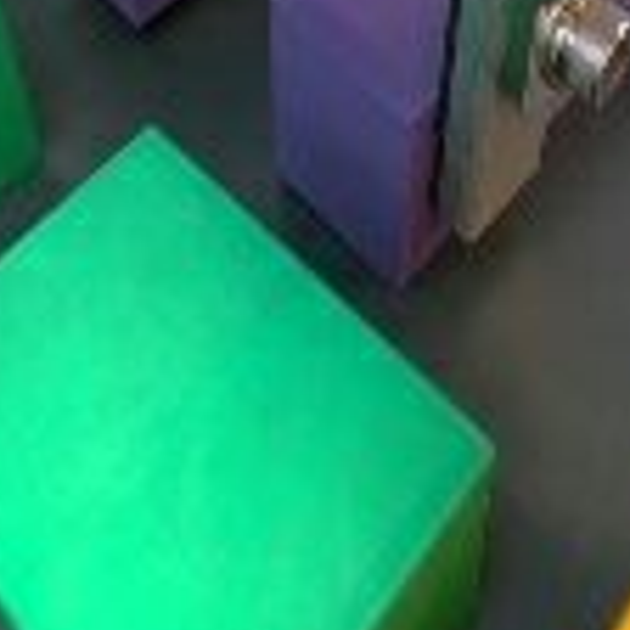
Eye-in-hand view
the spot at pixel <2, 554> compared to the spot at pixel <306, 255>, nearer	the spot at pixel <2, 554>
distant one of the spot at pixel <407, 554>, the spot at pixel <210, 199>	the spot at pixel <210, 199>
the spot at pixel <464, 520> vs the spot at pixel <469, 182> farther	the spot at pixel <469, 182>
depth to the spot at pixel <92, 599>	91 millimeters
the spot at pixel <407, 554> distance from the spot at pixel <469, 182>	57 millimeters
